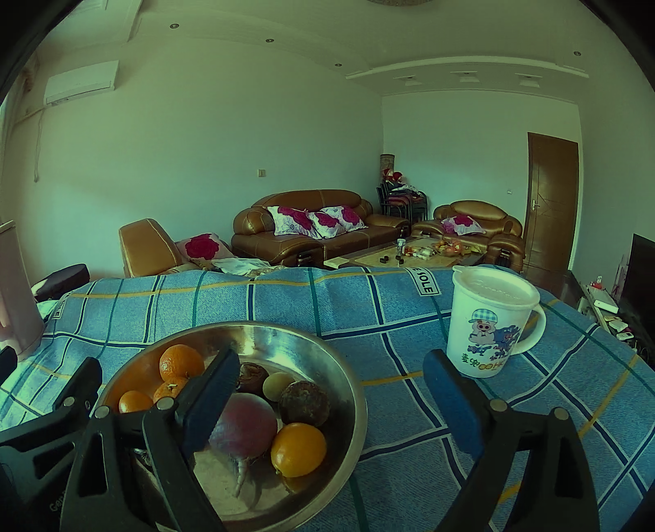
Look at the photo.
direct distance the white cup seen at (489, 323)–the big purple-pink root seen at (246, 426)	0.21 m
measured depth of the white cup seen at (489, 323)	0.19 m
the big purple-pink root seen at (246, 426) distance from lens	0.13 m
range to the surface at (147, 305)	0.29 m
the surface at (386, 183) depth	3.76 m
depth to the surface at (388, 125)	3.90 m
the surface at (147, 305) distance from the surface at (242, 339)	0.17 m
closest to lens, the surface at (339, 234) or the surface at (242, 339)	the surface at (242, 339)
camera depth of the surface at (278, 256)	2.00 m
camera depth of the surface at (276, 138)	2.62 m
